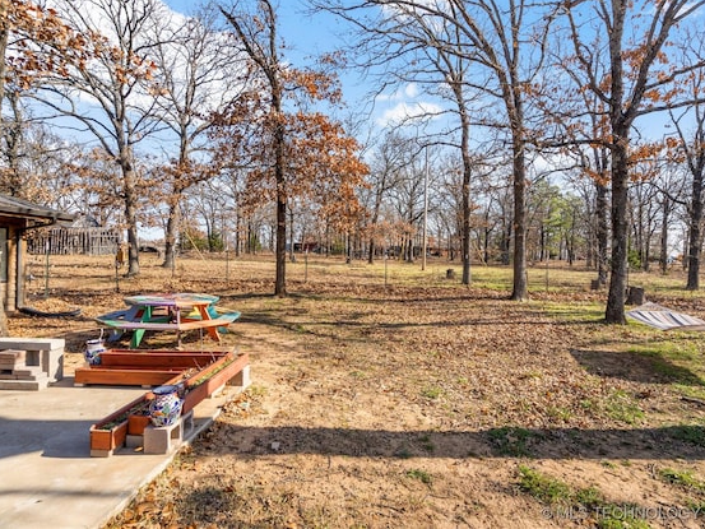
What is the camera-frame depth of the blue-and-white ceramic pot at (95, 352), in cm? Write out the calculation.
Edge pixels: (96, 338), (96, 365)
True size parallel to the image plane ≈ 34.6 cm
Size in pixels = 365 - 338 = 27 px
Focal length ≈ 410 px
Distance from the camera = focal length · true size / size in pixels = 410 · 34.6 / 27 = 525.4 cm
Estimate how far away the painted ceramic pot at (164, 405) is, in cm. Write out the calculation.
Edge pixels: (166, 385), (166, 426)
True size parallel to the image plane ≈ 33.9 cm
Size in pixels = 426 - 385 = 41 px
Distance from the camera = focal length · true size / size in pixels = 410 · 33.9 / 41 = 339.0 cm
